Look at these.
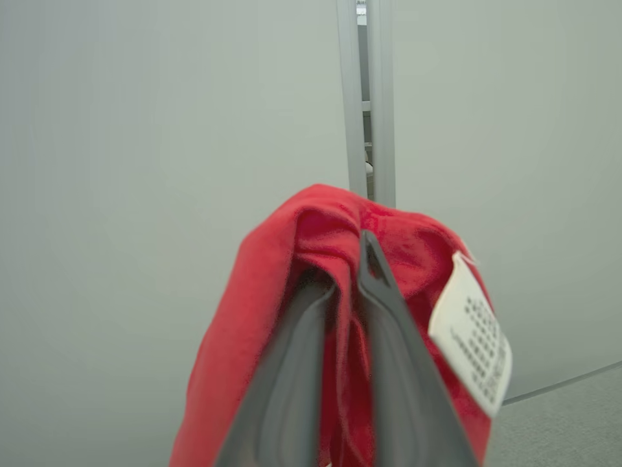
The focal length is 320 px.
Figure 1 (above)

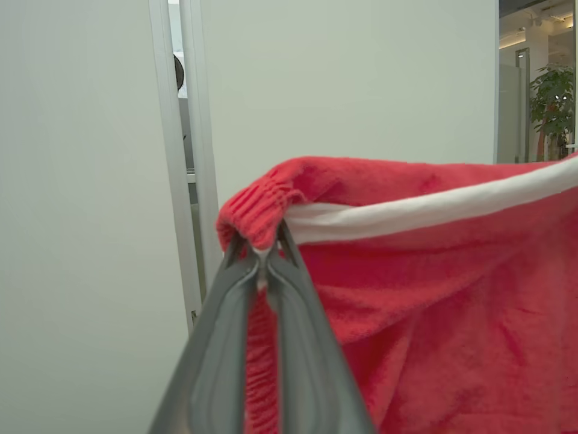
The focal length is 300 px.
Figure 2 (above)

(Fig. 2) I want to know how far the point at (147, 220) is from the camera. 0.473 m
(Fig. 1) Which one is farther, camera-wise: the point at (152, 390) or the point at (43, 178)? the point at (152, 390)
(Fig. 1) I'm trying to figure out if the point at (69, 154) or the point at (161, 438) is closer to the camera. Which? the point at (69, 154)
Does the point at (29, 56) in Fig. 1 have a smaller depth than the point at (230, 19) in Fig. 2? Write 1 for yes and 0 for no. 1
